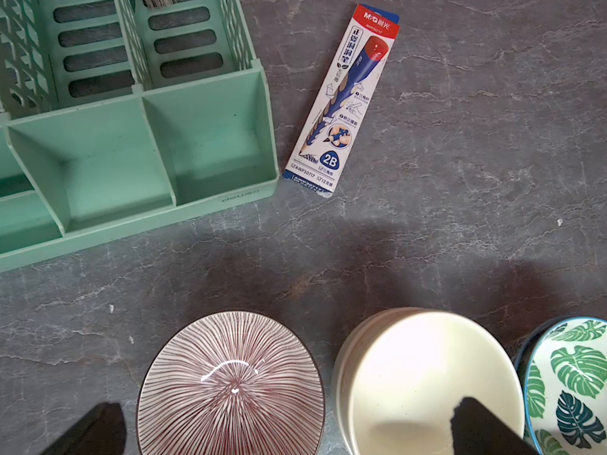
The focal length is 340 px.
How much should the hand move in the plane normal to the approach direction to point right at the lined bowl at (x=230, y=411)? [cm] left by 4.1 cm, down by 13.9 cm
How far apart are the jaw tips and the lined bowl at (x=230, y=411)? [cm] ~17.7 cm
